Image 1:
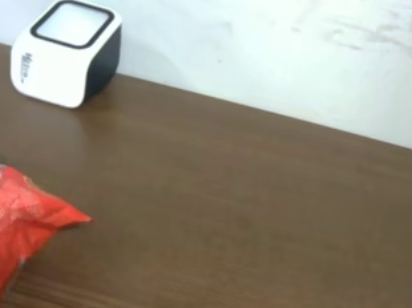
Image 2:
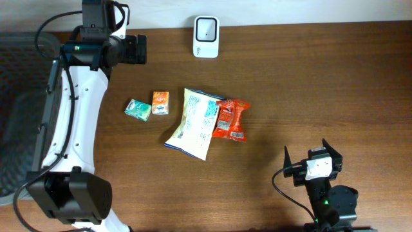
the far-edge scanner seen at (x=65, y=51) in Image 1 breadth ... 11.6 cm.
